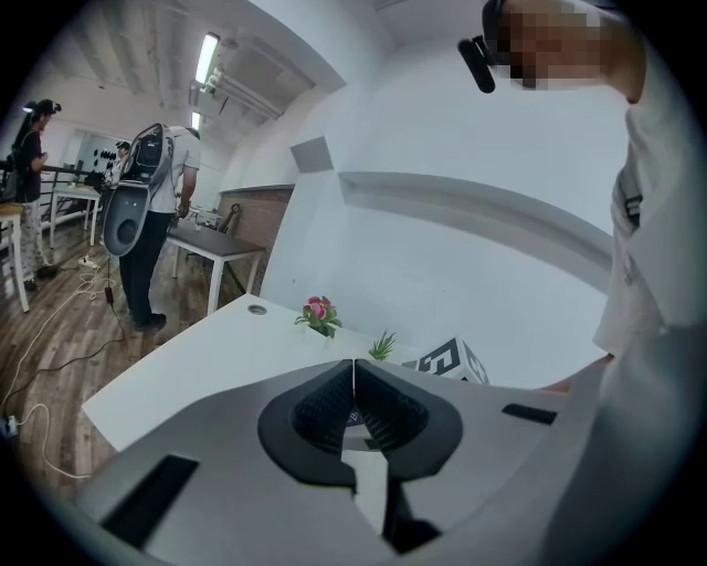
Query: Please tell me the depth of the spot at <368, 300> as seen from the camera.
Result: I'd estimate 90.9 centimetres.
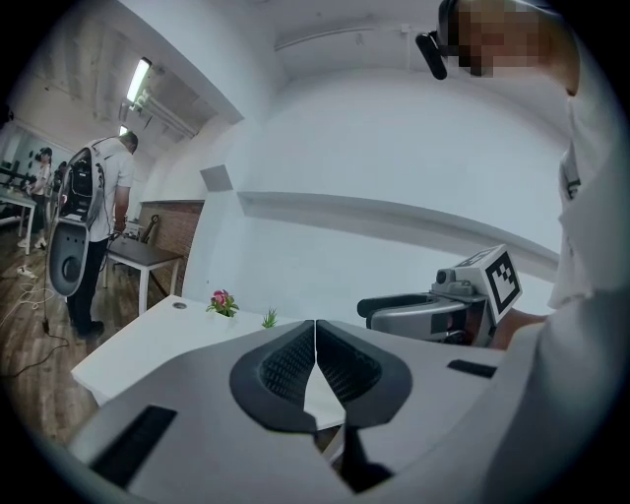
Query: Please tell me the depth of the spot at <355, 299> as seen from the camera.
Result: I'd estimate 81.4 centimetres.
